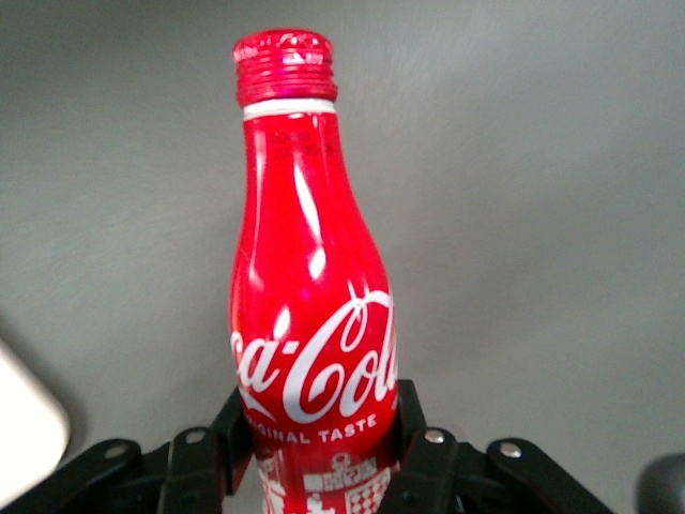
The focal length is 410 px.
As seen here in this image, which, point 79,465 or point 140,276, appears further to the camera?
point 140,276

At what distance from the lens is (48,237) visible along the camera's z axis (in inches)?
10.41

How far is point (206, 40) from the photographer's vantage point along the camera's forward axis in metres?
0.25

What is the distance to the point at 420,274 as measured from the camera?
0.959 ft

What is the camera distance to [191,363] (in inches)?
11.35

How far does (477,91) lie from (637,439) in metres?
0.31

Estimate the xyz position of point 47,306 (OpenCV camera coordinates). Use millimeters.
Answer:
(-200, 33, 272)

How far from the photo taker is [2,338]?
27.3cm

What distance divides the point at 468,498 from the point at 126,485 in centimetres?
8.0

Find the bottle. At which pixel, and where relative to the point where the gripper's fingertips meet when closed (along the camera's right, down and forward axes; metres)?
(305, 311), offset (0.000, -0.041, -0.059)

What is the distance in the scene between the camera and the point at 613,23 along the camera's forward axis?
0.28m

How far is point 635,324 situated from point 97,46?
1.383ft

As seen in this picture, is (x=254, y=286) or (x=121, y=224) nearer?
(x=254, y=286)

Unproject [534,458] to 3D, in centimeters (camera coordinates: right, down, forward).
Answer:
(4.4, 4.7, 9.6)

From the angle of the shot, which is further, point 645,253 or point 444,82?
point 645,253

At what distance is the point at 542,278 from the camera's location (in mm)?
302

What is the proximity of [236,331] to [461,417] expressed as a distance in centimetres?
26.2

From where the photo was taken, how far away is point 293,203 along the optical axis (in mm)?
97
